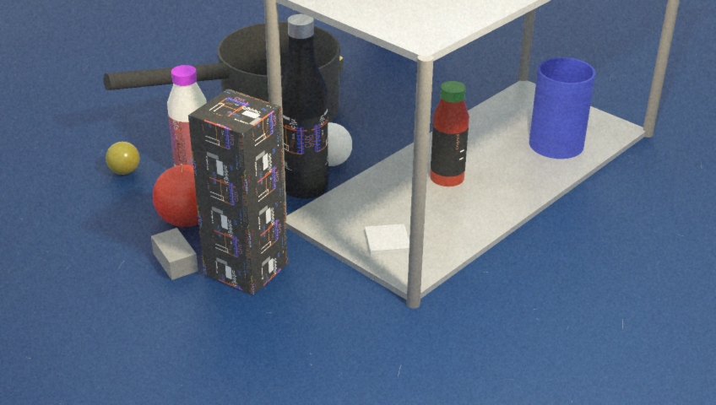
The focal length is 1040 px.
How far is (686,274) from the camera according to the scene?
3.883 ft

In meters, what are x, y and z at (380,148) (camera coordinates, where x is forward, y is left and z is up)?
(1.400, -0.030, 0.072)

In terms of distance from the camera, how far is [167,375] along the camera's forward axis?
1045mm

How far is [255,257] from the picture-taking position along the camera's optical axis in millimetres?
1125

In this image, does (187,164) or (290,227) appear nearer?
(290,227)

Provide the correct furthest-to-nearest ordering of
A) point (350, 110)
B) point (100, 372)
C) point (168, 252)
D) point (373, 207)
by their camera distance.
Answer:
1. point (350, 110)
2. point (373, 207)
3. point (168, 252)
4. point (100, 372)

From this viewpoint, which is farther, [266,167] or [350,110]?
[350,110]

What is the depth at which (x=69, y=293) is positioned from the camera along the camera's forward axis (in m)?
1.149

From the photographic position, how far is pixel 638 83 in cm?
155.5

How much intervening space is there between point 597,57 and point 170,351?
0.880 m

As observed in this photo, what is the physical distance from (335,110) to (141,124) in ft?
0.894

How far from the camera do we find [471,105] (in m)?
1.498

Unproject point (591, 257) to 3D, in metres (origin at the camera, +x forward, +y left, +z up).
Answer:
(1.208, -0.272, -0.064)

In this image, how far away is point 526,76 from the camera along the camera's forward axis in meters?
1.540

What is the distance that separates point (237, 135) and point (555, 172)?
48.8cm

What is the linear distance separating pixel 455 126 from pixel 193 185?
1.060ft

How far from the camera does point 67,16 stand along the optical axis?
1.735 m
